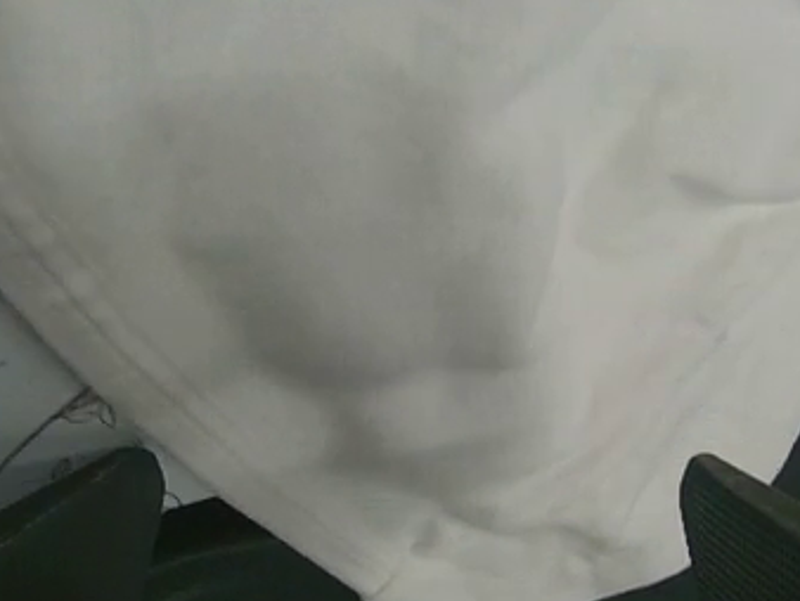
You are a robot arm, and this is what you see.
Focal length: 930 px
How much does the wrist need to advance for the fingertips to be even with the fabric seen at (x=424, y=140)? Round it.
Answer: 4 cm
